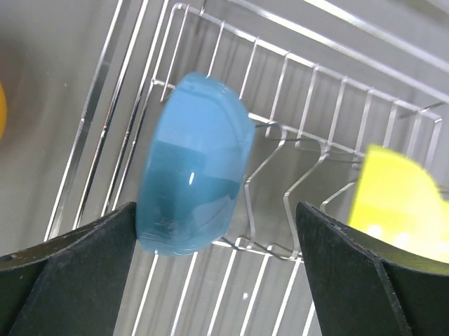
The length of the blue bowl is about 10 cm.
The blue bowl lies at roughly 13 cm from the camera.
